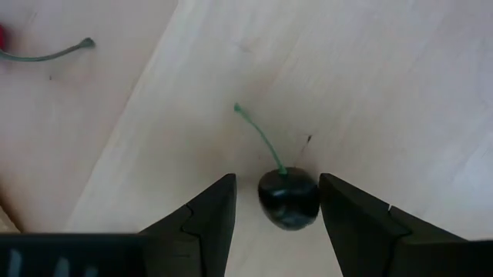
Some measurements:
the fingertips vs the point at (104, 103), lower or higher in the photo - Lower
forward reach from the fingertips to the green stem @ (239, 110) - 7 millimetres
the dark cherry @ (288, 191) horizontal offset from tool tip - Right by 6 millimetres
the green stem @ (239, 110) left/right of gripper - Left
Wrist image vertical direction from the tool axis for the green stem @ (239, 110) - Up
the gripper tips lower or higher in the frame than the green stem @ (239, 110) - Lower
